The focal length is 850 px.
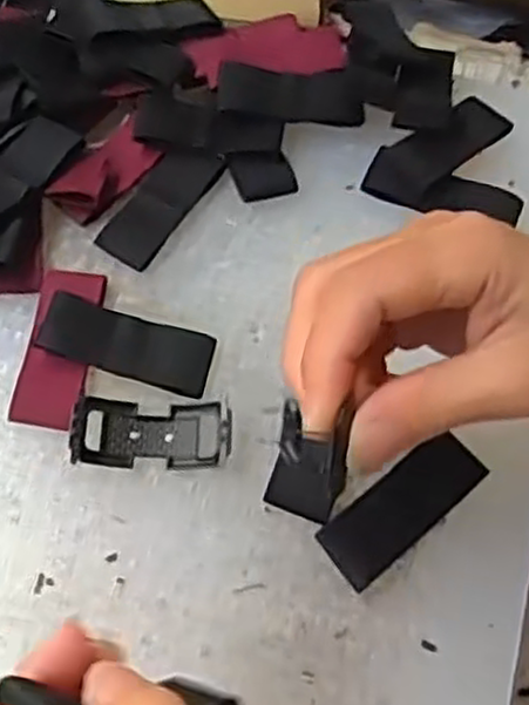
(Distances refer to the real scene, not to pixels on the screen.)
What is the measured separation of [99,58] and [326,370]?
0.702ft

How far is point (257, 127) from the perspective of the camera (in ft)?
1.216

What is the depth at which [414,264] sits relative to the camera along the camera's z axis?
0.760 feet

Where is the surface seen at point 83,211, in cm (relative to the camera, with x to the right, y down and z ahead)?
(-7.7, -6.1, 35.6)

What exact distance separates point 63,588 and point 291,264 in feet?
0.513

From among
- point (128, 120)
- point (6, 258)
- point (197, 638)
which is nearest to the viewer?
point (197, 638)

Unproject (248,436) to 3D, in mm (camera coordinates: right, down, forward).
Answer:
(-7, 32, 333)

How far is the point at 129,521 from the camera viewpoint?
1.036 ft

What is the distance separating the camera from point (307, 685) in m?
0.297

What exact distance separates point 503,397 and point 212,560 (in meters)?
0.128

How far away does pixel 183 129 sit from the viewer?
1.212 ft

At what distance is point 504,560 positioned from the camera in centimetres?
31.6

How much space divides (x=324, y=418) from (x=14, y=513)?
14.2 centimetres

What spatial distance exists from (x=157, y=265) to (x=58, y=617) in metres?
0.144

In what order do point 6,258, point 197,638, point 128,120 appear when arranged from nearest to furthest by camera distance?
point 197,638 → point 6,258 → point 128,120

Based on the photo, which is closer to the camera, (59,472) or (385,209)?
(59,472)

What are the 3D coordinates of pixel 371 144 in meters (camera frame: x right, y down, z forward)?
(0.048, -0.095, 0.381)

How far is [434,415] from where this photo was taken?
23.7 cm

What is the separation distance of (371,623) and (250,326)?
0.121 metres

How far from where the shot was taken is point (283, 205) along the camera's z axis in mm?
372

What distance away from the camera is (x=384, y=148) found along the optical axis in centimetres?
37.9
